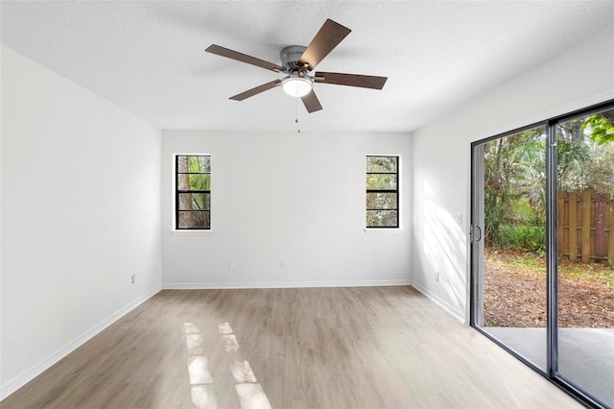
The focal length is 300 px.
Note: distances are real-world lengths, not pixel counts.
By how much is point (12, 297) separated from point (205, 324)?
166cm

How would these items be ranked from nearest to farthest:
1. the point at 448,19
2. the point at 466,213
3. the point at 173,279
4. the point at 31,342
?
the point at 448,19 → the point at 31,342 → the point at 466,213 → the point at 173,279

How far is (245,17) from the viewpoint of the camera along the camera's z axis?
72.9 inches

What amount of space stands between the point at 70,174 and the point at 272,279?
9.76 ft

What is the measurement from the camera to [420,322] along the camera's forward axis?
3.43 meters

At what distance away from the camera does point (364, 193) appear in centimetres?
489

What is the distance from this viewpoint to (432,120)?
4152mm

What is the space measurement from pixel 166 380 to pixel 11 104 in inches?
92.3

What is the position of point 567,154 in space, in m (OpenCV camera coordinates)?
(1.94, -0.38, 2.27)

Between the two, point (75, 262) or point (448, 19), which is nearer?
point (448, 19)

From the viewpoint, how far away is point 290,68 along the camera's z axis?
84.1 inches

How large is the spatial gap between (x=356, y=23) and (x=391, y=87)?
1150 millimetres

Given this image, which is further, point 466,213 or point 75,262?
point 466,213

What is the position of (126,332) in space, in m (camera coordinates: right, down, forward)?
(-1.88, 1.33, 3.16)

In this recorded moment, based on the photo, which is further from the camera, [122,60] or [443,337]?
[443,337]

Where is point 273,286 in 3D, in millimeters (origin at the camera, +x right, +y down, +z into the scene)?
(-521, 1292, 4793)

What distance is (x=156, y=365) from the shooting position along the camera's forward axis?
99.4 inches

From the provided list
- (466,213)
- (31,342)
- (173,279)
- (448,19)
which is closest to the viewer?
(448,19)

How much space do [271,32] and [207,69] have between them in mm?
833

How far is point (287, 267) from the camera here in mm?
4816

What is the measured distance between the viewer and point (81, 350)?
9.10ft

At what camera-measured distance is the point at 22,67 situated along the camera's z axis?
2.31 meters

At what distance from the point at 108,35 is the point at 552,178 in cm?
338
